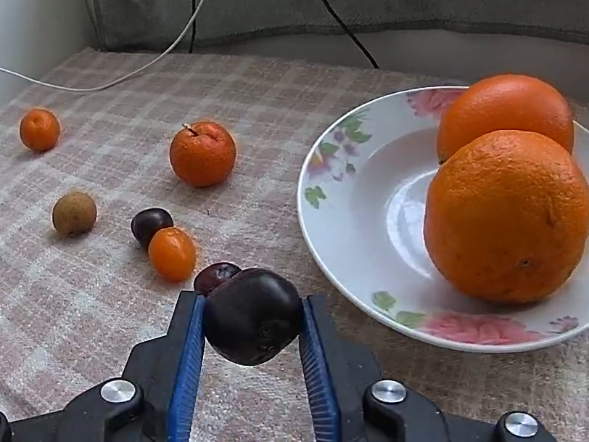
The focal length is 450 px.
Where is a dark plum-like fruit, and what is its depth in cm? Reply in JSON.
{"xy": [253, 313], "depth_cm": 11.6}
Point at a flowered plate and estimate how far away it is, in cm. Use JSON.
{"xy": [366, 172], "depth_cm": 23.7}
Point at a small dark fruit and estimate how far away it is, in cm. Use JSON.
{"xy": [149, 221], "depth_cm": 24.1}
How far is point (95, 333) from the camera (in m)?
0.21
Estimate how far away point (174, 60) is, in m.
0.44
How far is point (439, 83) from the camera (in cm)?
32.5
